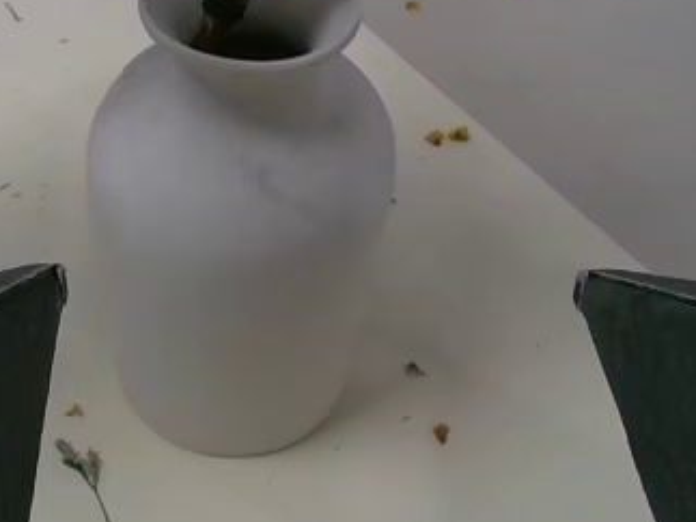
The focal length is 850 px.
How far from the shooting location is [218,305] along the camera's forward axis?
0.197 meters

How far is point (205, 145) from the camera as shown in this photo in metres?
0.176

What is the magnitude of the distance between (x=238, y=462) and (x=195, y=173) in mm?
110

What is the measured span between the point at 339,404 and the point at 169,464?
0.056 meters

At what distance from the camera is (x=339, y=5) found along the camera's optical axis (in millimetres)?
180

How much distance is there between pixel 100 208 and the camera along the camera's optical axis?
0.650 ft

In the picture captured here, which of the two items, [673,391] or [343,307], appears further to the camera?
[343,307]

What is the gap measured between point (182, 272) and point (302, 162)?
38mm

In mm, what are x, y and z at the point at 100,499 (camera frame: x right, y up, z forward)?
(-70, -68, 240)

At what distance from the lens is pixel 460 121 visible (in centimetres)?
35.9

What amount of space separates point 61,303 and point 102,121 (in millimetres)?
103

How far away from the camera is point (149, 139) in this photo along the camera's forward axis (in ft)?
0.593

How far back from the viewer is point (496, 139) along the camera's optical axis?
0.357 meters

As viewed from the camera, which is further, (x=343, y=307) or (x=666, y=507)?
(x=343, y=307)

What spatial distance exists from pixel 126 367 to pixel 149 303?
4.7 cm

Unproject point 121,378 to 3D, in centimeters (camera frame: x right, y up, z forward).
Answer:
(-6.9, -3.6, 25.9)

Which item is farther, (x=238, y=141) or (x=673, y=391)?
(x=238, y=141)

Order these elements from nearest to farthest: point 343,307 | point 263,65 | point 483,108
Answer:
point 263,65 → point 343,307 → point 483,108

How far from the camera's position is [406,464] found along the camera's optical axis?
0.264 metres

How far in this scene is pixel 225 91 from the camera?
173mm

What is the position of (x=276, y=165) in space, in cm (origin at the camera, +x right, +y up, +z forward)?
(-1.5, 2.0, 17.8)

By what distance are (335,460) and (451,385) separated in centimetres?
4.7

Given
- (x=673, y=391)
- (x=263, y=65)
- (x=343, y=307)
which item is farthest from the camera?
(x=343, y=307)
